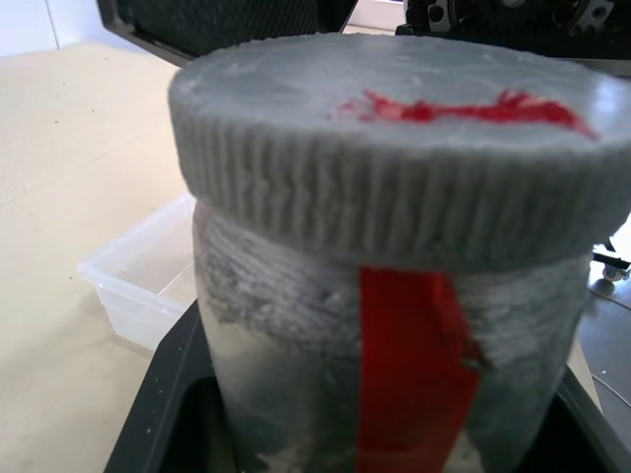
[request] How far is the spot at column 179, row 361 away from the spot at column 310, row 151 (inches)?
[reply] Approximately 1.6 inches
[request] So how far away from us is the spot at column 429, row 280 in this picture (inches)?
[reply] Approximately 2.0 inches
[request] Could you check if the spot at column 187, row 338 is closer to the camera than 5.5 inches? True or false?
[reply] True
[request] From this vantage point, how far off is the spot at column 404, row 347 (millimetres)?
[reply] Approximately 53 millimetres
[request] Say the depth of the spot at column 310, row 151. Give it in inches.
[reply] Approximately 1.8 inches
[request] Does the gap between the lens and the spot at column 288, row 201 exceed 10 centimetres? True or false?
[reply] False
